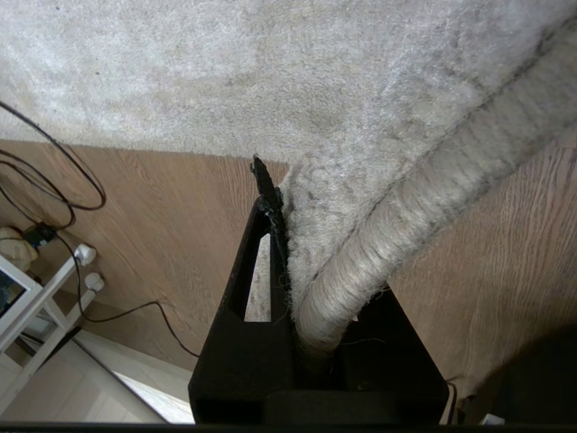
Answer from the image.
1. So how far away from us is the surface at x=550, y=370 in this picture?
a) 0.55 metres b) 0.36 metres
a) 0.55 metres
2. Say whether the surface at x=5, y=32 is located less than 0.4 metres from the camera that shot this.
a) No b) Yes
a) No
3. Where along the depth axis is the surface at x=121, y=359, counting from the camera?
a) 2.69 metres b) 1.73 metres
b) 1.73 metres
